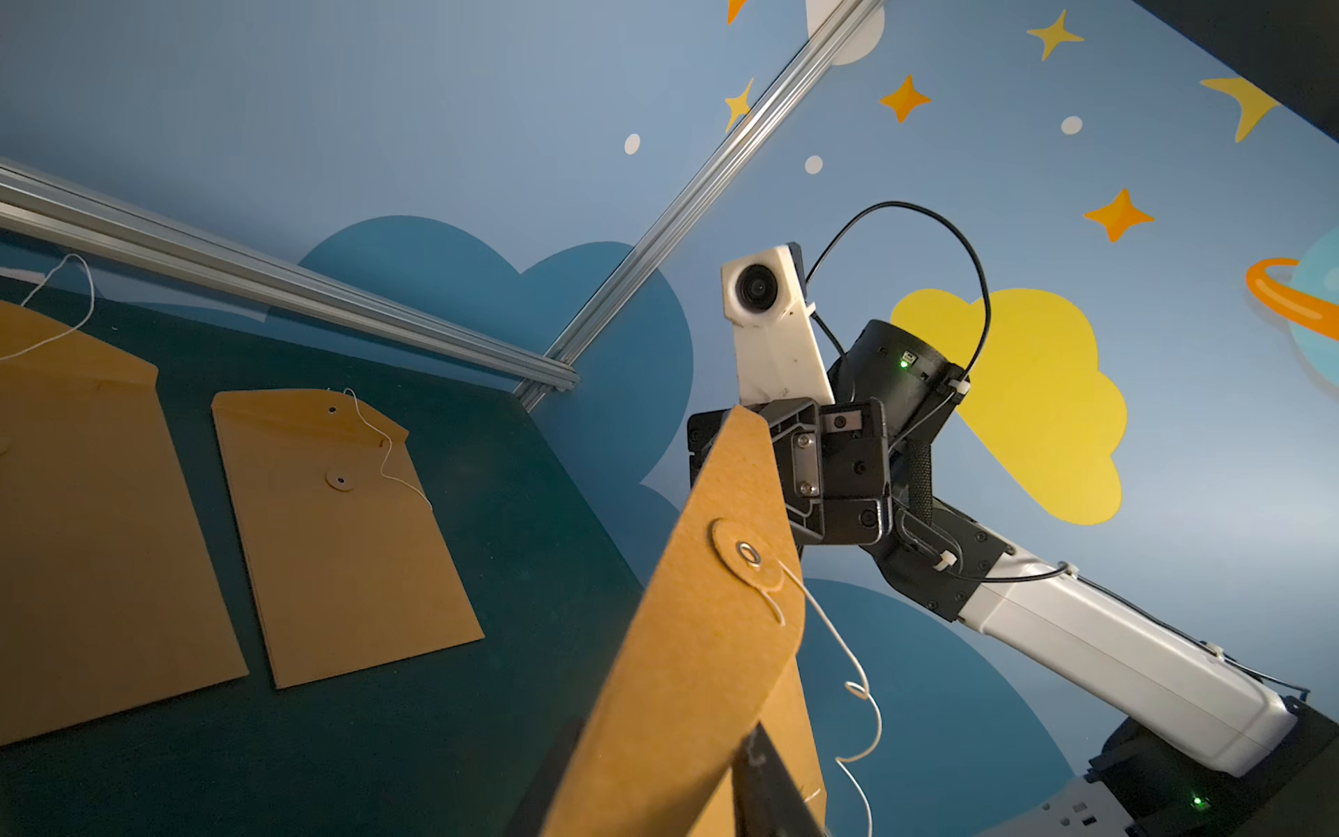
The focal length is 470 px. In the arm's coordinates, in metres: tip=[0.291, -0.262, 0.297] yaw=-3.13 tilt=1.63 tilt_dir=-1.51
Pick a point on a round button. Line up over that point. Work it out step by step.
Round button: pixel (747, 556)
Where the gripper would land: (661, 721)
Offset right in the picture ~ -0.003 m
Offset up in the picture ~ 0.020 m
Picture right, in the arm's axes = (cos(yaw), sin(yaw)) = (cos(-3.13), sin(-3.13)) = (-1.000, -0.012)
Picture up, in the arm's axes = (-sin(yaw), cos(yaw)) = (0.012, -1.000)
Move = offset right * picture right + offset up * picture up = -0.003 * (-1.000, -0.012) + 0.020 * (0.012, -1.000) = (0.003, -0.020) m
New position = tip + move = (0.291, -0.262) + (0.003, -0.020) = (0.294, -0.282) m
Distance to move = sqrt(0.003**2 + (-0.020)**2) = 0.02022 m
Lined up to begin with (within 0.02 m)? 0.02022 >= 0.02, so no
